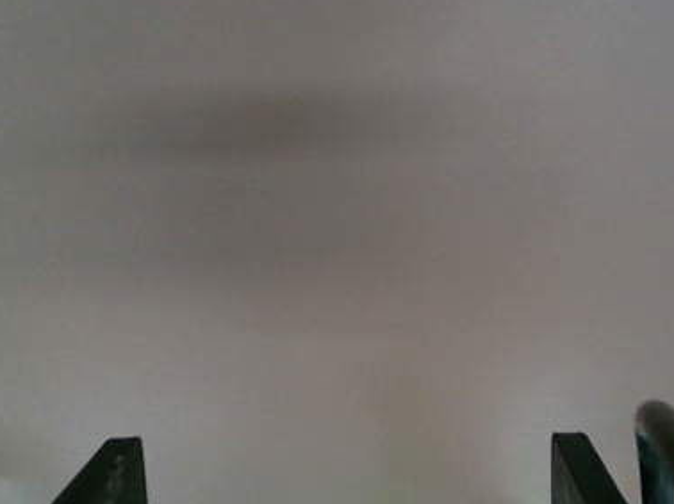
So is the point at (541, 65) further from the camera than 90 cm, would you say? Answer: No
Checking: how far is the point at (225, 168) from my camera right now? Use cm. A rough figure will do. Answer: Approximately 50 cm
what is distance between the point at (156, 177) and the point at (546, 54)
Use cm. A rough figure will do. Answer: Approximately 29 cm
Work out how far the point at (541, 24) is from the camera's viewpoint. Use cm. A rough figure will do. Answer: Approximately 42 cm
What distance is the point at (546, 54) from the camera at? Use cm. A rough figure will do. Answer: Approximately 43 cm
